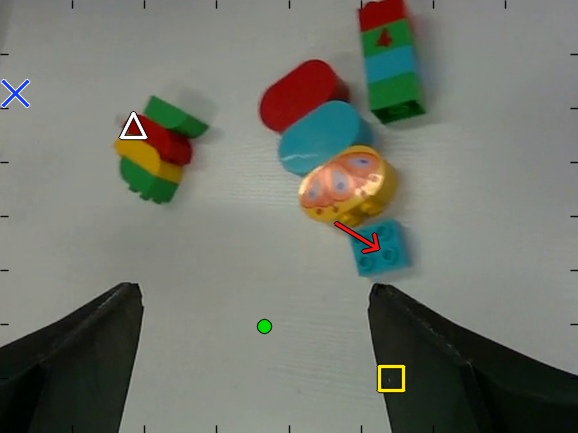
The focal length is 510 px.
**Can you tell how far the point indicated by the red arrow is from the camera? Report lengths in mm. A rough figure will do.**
Estimated at 331 millimetres.

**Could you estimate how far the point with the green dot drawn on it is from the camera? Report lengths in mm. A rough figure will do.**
It's about 381 millimetres away.

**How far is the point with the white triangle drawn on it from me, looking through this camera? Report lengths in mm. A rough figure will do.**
430 millimetres or so.

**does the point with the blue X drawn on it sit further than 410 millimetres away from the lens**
Yes.

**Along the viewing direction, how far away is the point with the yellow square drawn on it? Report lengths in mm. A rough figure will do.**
Depth: 125 millimetres.

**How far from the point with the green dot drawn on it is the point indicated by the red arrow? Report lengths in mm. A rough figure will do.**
~110 millimetres

